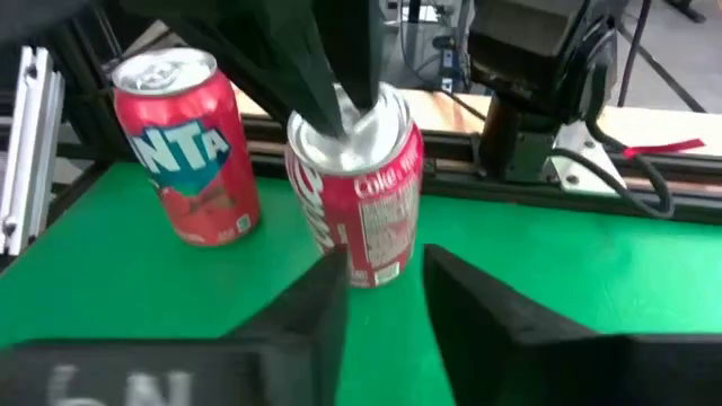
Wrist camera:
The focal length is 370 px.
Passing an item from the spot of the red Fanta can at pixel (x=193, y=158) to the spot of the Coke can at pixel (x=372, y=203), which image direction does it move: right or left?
right
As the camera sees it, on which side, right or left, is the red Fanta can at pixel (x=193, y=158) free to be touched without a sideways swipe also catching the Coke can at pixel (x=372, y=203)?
left
